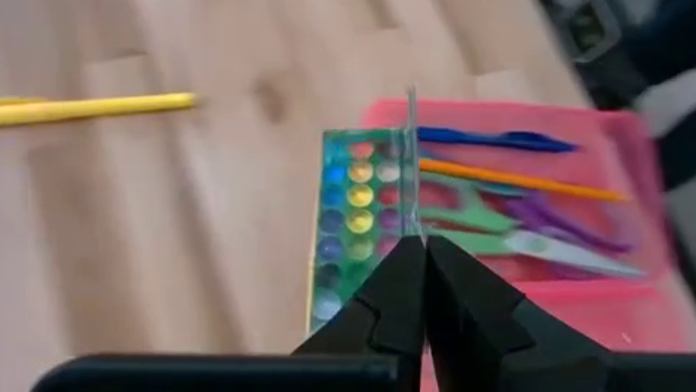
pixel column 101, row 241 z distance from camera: 0.30 m
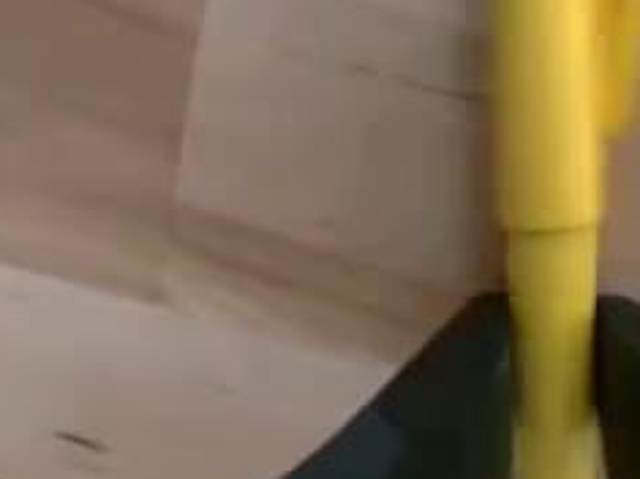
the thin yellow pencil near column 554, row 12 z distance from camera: 0.08 m
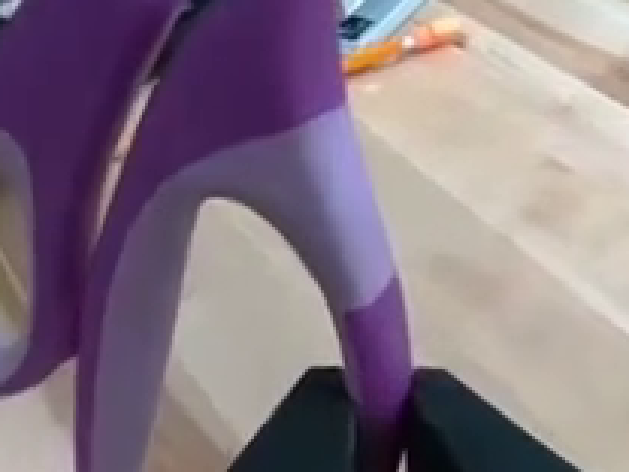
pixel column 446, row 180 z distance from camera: 0.44 m
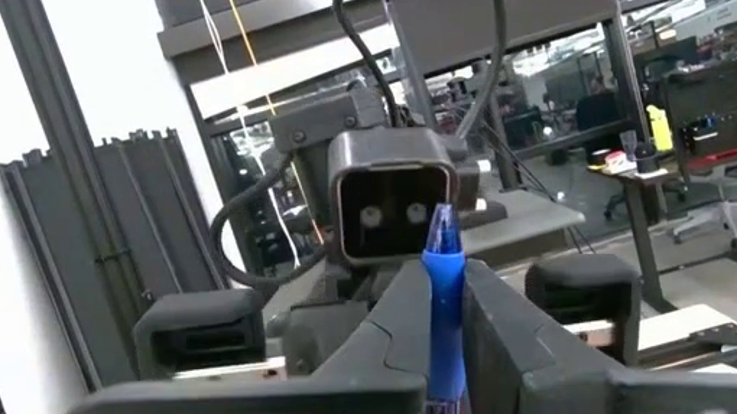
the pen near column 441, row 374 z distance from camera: 0.10 m
